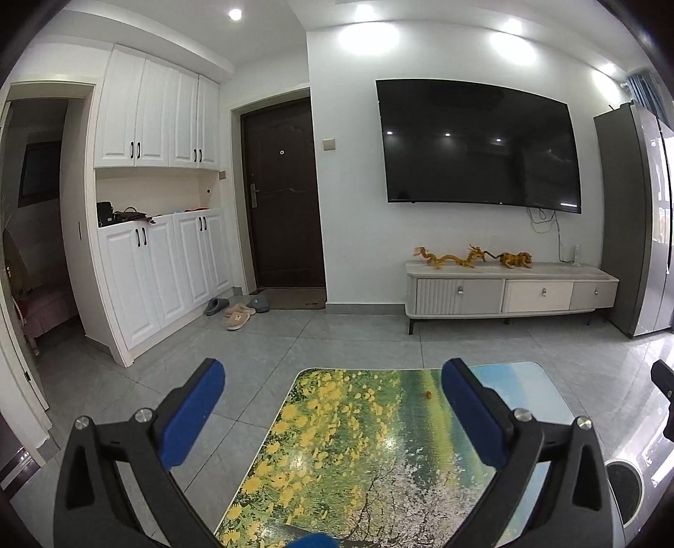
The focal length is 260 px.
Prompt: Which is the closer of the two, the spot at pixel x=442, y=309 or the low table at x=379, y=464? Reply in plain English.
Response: Of the low table at x=379, y=464 and the spot at pixel x=442, y=309, the one nearer the lens is the low table at x=379, y=464.

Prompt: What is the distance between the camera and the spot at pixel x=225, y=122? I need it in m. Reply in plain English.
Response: From the lens, the spot at pixel x=225, y=122 is about 2.16 meters away.

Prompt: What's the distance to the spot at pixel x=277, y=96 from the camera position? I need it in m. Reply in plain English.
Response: The spot at pixel x=277, y=96 has a depth from the camera of 2.00 meters.

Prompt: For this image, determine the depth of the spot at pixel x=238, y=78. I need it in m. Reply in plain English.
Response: The depth at the spot at pixel x=238, y=78 is 1.97 meters.

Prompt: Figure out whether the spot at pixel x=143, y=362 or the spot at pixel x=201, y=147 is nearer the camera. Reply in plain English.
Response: Of the spot at pixel x=143, y=362 and the spot at pixel x=201, y=147, the one nearer the lens is the spot at pixel x=143, y=362.

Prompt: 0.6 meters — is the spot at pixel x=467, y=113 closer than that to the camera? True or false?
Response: False.

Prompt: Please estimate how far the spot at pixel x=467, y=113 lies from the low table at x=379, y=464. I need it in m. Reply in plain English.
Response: From the spot at pixel x=467, y=113 to the low table at x=379, y=464 it is 1.92 meters.

